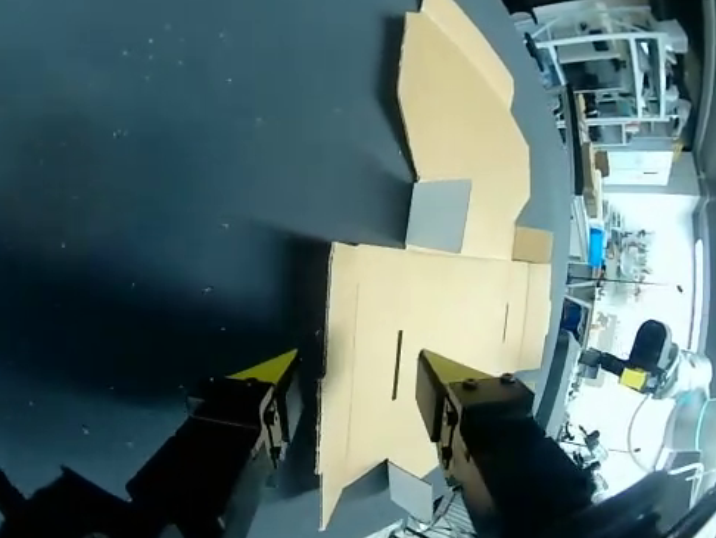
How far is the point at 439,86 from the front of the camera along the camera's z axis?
0.186 m

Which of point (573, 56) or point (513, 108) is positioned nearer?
point (513, 108)

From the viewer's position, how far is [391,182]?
0.528 ft

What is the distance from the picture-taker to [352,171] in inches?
5.58

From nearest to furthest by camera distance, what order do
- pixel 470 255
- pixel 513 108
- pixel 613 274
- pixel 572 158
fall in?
pixel 470 255
pixel 513 108
pixel 572 158
pixel 613 274

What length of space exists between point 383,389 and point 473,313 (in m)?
0.116

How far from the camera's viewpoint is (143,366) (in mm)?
83

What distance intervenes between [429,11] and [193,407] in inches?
11.12

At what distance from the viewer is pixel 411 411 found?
19.3 centimetres

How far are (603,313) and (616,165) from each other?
2034 mm

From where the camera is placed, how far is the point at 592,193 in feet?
3.564

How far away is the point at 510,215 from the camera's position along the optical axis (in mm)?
297

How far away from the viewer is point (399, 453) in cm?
19.0

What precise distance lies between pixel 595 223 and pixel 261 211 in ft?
6.693

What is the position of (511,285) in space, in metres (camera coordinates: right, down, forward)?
(0.167, 0.020, 0.309)

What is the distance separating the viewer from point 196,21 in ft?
0.255

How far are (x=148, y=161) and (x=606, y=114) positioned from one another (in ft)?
12.760

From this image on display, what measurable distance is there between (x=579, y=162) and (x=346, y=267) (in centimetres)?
153.1

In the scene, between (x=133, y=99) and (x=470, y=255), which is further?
(x=470, y=255)

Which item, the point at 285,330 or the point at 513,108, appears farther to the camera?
the point at 513,108

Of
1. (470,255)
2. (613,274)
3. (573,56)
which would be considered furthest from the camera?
(613,274)

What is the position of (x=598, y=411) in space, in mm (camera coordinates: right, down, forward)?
(3321, 2085, 3011)

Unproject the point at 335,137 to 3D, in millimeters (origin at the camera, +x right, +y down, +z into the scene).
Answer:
(-11, -60, 132)
